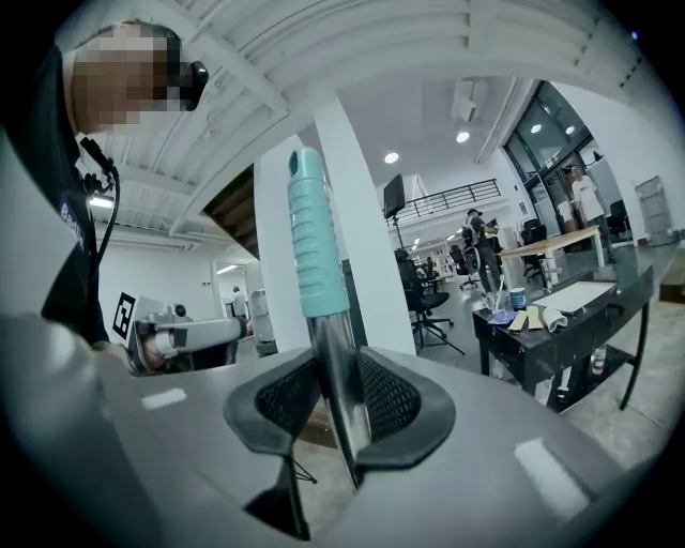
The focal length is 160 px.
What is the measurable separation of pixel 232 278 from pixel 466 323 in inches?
197.47

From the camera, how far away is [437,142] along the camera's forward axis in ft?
14.972

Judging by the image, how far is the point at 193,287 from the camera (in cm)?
265.8

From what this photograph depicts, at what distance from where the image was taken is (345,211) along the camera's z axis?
804mm

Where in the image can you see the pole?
(340,376)

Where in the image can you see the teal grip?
(313, 247)

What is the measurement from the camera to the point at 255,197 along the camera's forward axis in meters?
1.408

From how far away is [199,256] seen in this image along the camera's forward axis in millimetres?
2930

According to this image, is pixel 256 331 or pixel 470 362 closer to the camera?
pixel 470 362

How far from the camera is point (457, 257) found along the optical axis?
379.3 cm

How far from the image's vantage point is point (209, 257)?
3144mm

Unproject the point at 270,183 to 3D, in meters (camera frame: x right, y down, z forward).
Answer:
(-0.765, -0.876, 1.516)

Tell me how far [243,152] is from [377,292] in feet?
5.661

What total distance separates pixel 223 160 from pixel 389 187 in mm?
1858

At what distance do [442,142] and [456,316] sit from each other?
615.2 cm

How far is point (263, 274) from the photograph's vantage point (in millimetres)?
1301

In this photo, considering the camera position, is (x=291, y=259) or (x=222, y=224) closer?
(x=291, y=259)

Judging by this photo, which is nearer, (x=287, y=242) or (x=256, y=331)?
(x=287, y=242)

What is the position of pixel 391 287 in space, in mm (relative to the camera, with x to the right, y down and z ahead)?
(216, 93, 706)
